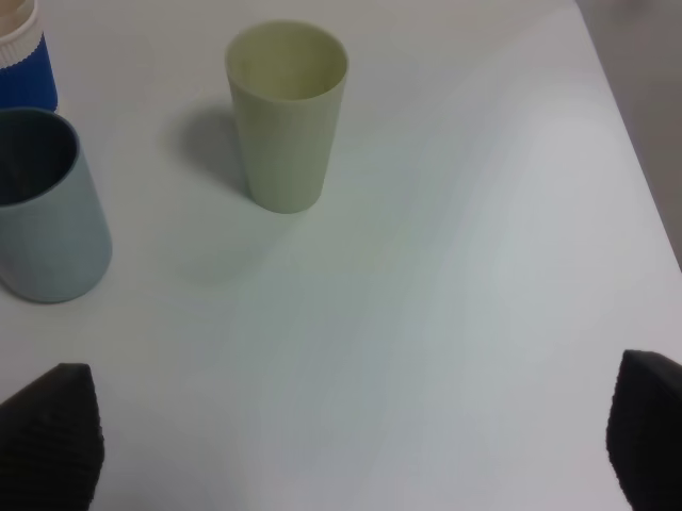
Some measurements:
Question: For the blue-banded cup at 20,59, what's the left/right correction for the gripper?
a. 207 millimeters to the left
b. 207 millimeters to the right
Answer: a.

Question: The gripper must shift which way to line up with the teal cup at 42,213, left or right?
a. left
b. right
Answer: a.

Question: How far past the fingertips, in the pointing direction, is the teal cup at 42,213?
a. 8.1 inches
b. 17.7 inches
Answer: a.

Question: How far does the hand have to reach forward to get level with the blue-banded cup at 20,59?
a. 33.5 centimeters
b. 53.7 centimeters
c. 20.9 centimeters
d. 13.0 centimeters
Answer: a.

